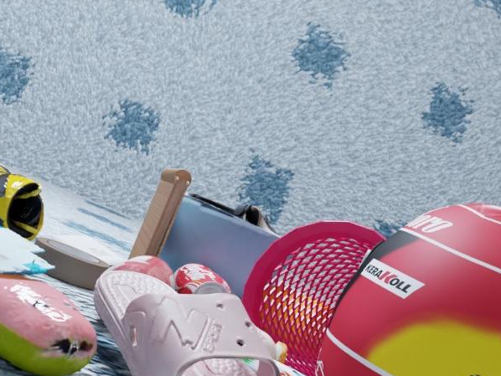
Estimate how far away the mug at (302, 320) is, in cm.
108.5
